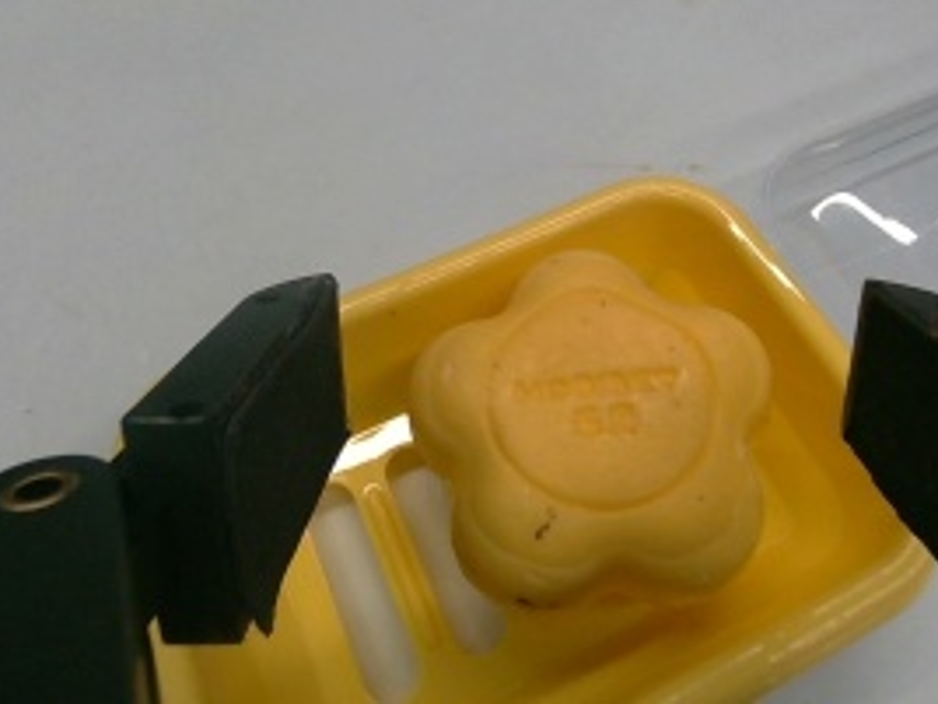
breadth of the flower-shaped soap located at x=589, y=397 - 5.6 cm.
3D distance between the flower-shaped soap located at x=589, y=397 and the yellow rectangular plastic soap dish located at x=390, y=635 - 6.3 cm.
sensor-to-flower-shaped soap located at x=589, y=397 distance - 12.4 cm.
